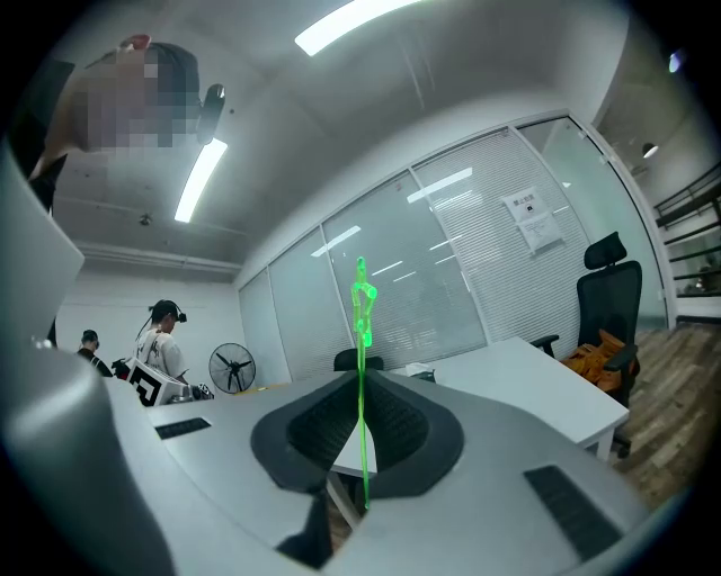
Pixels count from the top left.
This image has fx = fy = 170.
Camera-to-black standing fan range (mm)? 1989
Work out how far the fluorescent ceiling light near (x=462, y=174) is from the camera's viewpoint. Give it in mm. 1136
